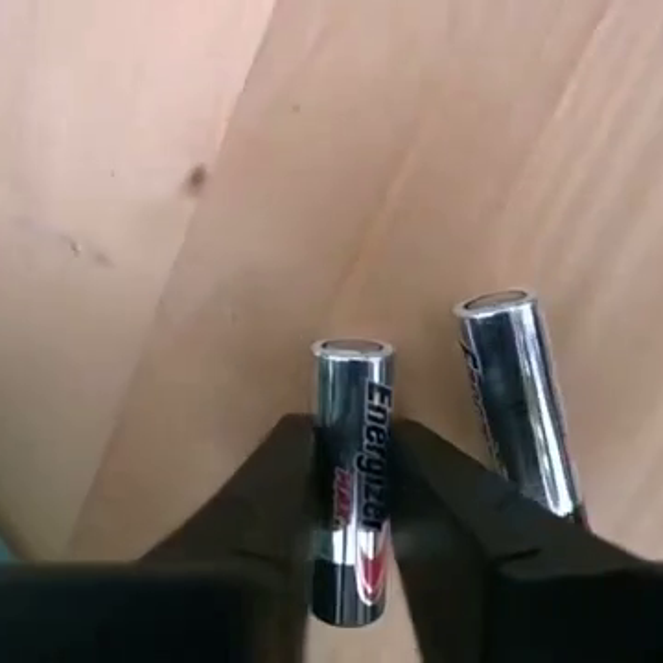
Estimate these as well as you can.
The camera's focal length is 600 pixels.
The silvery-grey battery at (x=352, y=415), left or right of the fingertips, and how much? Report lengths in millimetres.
Left: 3 millimeters

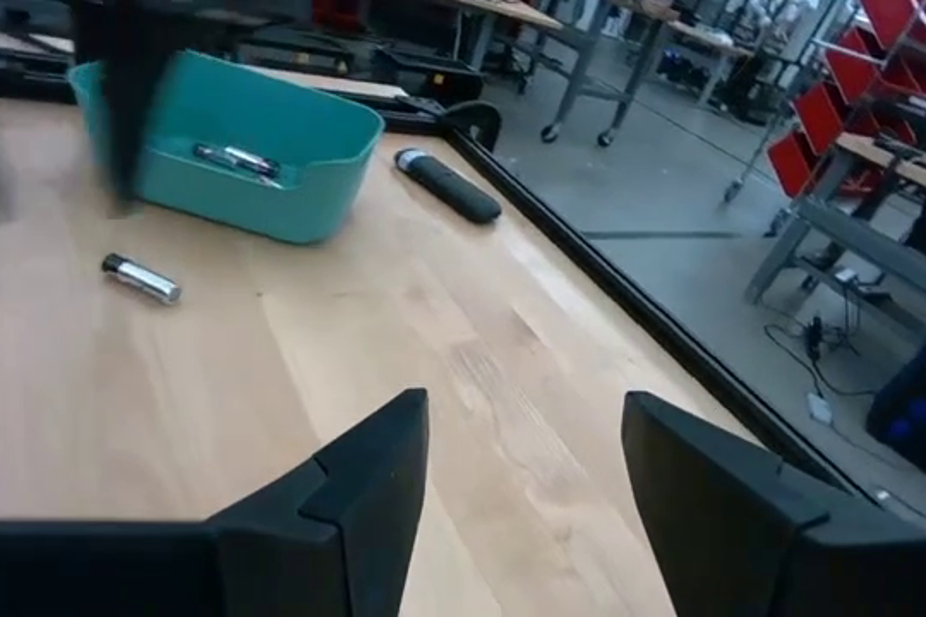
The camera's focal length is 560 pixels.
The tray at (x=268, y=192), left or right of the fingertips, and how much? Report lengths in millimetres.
Left: 159 millimeters

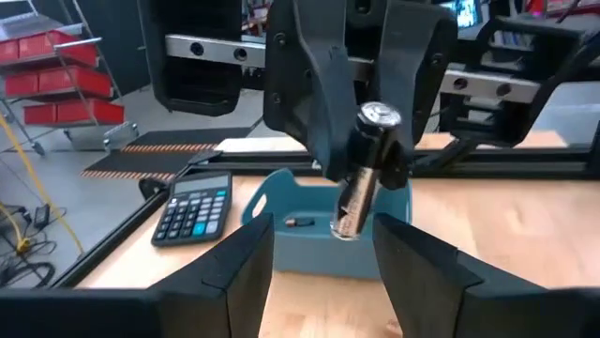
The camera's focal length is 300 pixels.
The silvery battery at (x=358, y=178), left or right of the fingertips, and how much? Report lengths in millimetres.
Right: 6 millimeters

